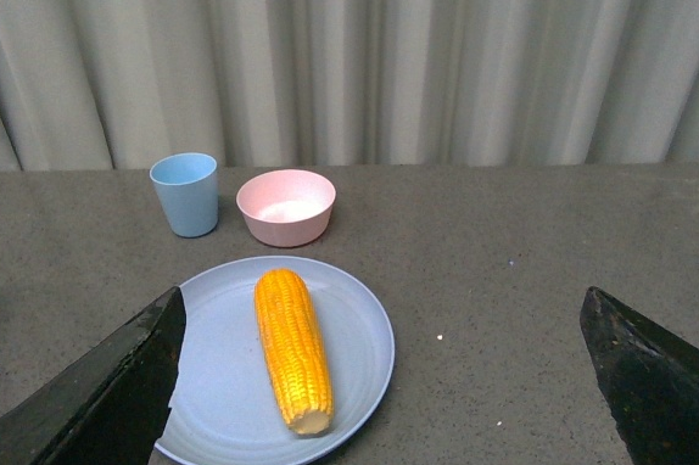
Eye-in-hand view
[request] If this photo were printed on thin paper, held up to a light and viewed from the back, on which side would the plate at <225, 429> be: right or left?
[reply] right
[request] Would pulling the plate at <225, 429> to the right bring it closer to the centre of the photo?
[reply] yes
